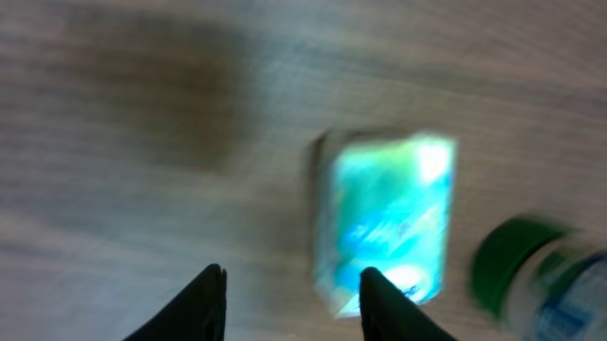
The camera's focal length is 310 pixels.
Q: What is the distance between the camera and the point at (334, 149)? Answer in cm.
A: The depth is 13.8cm.
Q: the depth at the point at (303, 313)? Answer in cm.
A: Estimated at 15.6cm.
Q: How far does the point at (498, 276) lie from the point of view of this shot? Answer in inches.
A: Looks like 6.2in.
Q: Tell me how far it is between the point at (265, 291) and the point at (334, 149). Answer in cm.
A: That's roughly 7.6cm.
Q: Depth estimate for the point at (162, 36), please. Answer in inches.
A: About 4.4in from the camera.
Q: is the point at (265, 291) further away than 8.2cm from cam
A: Yes.
